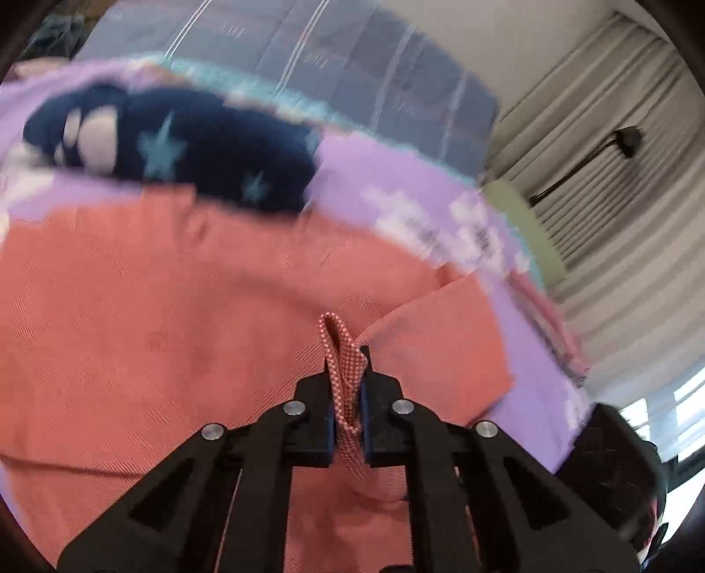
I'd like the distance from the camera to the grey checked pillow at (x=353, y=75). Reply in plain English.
24.1 in, roughly.

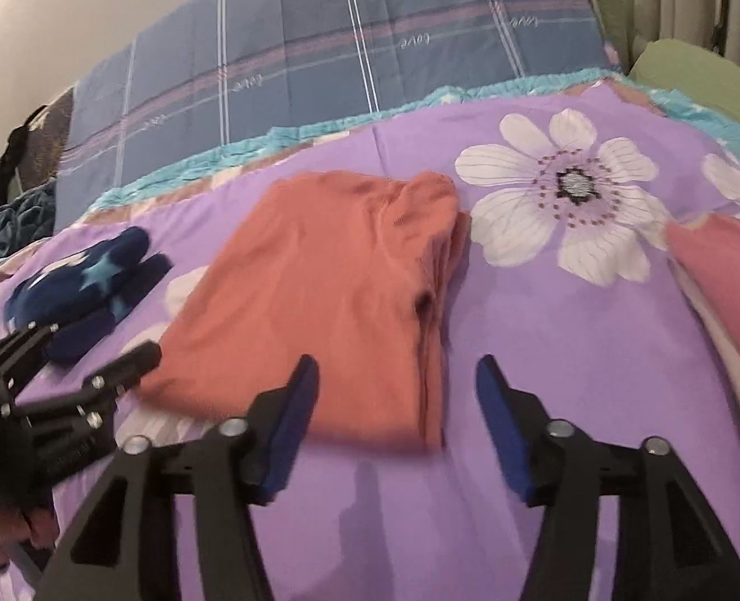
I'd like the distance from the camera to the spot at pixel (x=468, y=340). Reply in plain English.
7.7 in, roughly.

